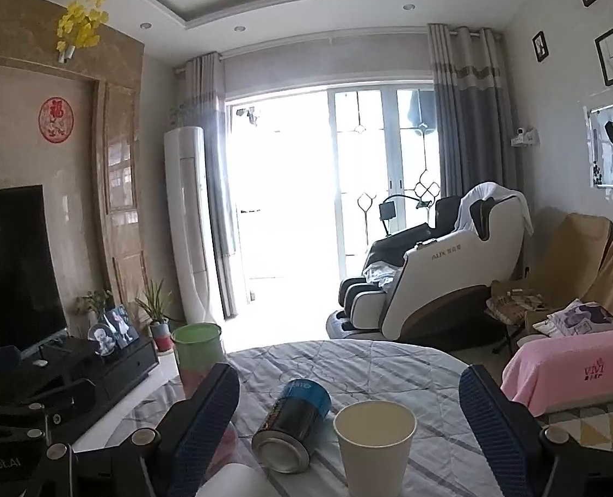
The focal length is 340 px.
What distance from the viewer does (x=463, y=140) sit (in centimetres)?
243.8

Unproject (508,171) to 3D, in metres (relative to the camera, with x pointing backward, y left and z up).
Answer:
(-2.419, -1.679, 0.700)

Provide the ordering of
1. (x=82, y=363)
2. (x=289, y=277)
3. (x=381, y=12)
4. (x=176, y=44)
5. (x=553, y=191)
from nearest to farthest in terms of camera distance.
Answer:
(x=82, y=363)
(x=553, y=191)
(x=381, y=12)
(x=176, y=44)
(x=289, y=277)

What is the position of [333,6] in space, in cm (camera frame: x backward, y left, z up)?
(-212.7, -14.2, 191.6)

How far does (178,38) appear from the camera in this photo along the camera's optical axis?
2.334 meters

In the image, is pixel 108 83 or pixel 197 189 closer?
pixel 108 83

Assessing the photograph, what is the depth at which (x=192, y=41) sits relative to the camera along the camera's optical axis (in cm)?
245.0

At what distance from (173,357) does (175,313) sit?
27.66 inches

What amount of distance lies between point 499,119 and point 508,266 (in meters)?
1.371

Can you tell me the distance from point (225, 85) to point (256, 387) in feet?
10.219

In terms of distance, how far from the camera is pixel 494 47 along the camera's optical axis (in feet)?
7.371

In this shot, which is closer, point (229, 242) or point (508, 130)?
point (508, 130)

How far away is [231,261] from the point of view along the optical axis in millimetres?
3034

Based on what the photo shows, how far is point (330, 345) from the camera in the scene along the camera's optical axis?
2.008 ft

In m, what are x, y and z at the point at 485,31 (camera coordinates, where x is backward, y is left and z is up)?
(-2.226, -1.499, 2.019)

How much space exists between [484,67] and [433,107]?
0.640 meters

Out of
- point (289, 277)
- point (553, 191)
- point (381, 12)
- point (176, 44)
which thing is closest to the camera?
point (553, 191)

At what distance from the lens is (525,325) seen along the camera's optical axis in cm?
124.6

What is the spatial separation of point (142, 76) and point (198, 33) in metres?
0.611

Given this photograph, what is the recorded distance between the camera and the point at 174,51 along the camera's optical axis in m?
2.557

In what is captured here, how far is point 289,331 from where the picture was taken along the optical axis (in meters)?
2.581

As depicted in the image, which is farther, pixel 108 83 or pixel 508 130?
pixel 508 130

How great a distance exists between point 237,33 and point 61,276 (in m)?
2.330
